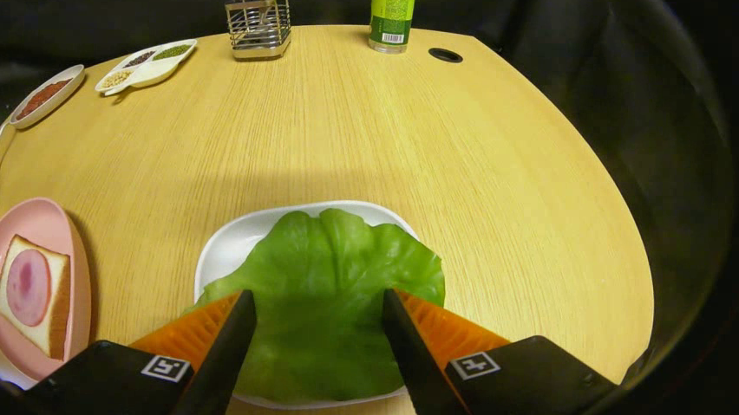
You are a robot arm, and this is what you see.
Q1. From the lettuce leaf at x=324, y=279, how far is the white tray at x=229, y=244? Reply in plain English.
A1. About 75 millimetres, straight-line.

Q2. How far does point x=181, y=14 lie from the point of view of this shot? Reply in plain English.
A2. The camera is 353 millimetres from point x=181, y=14.

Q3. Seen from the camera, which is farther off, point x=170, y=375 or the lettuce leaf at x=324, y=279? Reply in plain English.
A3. The lettuce leaf at x=324, y=279, I'd say.

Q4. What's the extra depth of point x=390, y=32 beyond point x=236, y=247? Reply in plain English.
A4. Roughly 166 millimetres farther from the camera.

